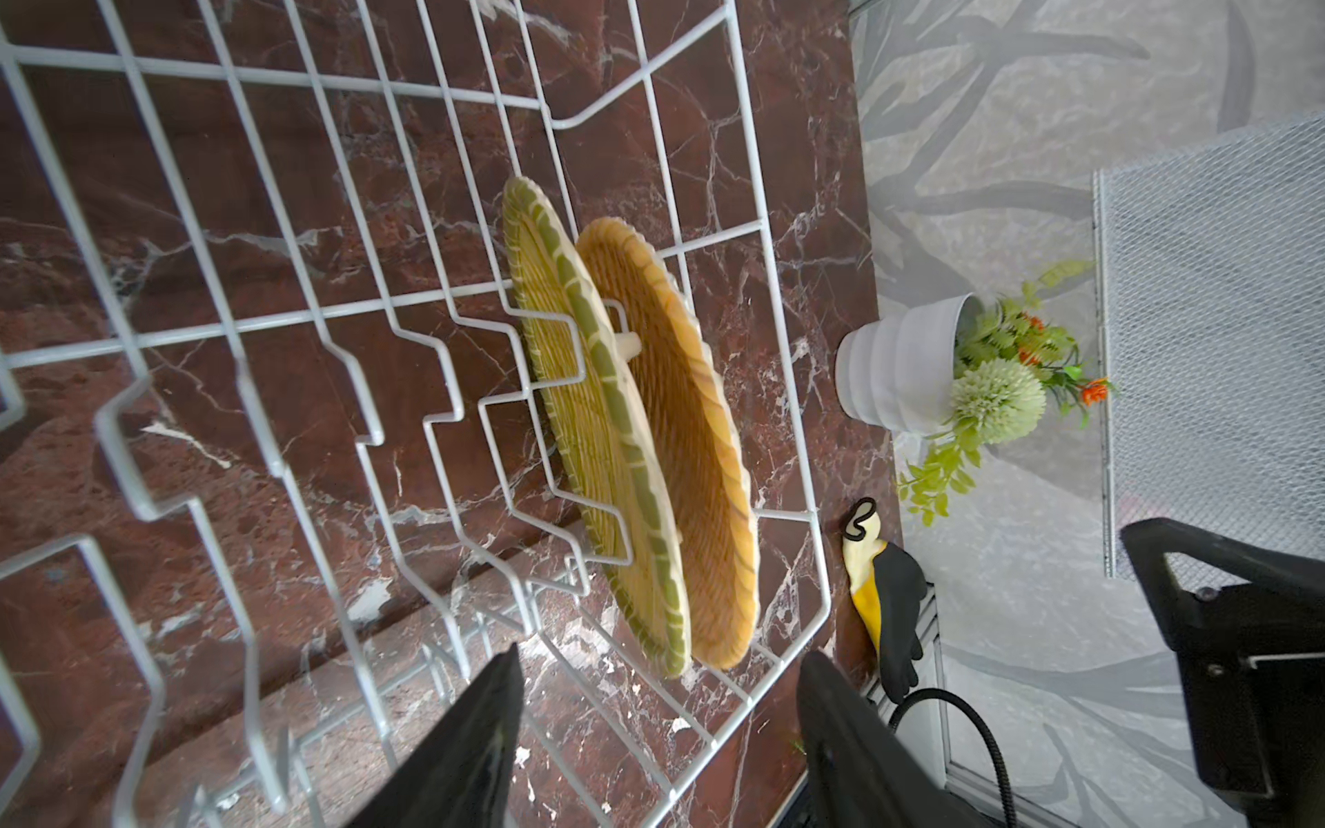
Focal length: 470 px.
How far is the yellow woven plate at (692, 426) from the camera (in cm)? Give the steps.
Actual span ≈ 13.9 cm
Edge pixels: (622, 221), (746, 650)
Span in the image = √((746 − 622)² + (650 − 221)²) = 447 px
Depth = focal length × actual span ÷ span in the image = 470 × 13.9 ÷ 447 = 14.6 cm
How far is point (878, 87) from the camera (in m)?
0.574
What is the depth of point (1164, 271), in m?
0.436
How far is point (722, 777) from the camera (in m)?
0.378
